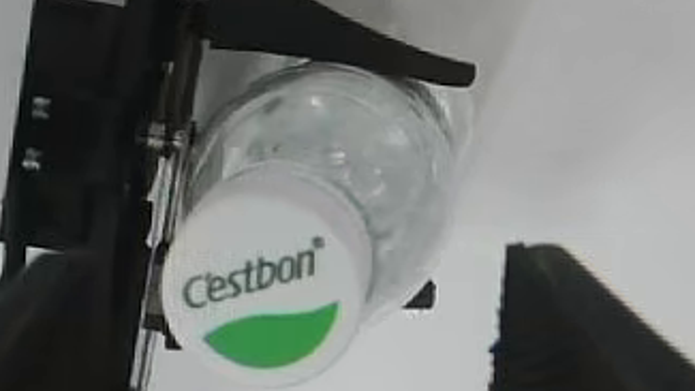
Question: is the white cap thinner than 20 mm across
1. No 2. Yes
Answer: 1

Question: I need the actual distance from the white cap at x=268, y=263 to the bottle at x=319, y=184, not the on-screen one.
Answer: 15 mm

